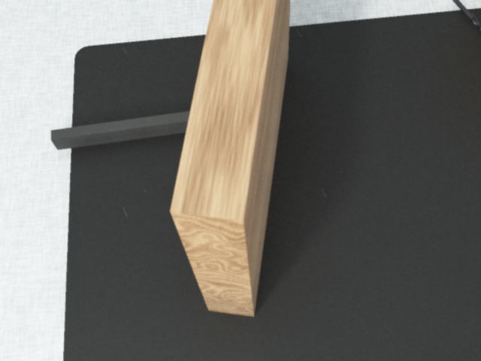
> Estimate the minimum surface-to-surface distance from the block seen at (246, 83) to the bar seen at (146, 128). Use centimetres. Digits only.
1.1
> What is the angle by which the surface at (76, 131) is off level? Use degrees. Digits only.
1
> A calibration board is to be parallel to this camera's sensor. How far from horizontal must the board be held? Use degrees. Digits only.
25
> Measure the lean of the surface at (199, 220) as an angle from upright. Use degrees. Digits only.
0
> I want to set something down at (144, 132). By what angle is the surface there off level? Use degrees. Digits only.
90
